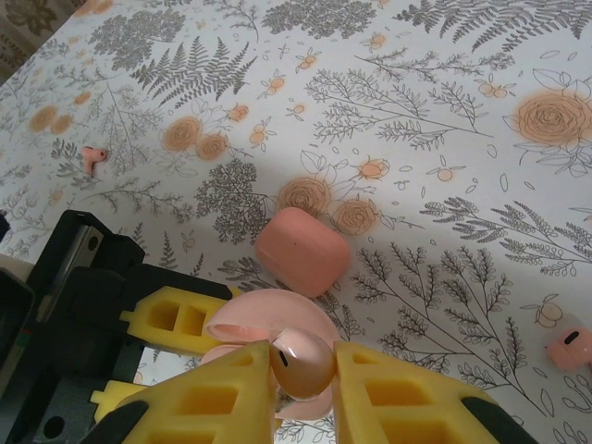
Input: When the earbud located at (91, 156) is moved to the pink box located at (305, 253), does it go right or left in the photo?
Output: Right
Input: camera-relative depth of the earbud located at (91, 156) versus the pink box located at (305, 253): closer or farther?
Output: Farther
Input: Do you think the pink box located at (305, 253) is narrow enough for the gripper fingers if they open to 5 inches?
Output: Yes
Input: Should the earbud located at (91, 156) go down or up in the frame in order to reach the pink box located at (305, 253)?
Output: Down
